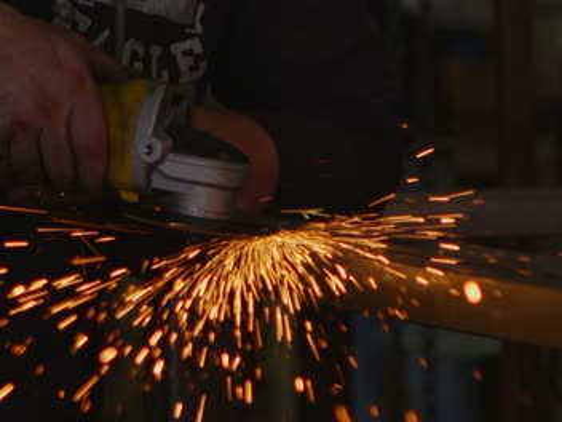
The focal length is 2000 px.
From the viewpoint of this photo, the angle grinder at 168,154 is 5 feet away.
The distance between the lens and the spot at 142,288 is 6 feet.
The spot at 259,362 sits 6 feet from the camera.
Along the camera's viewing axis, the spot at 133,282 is 6 feet out.
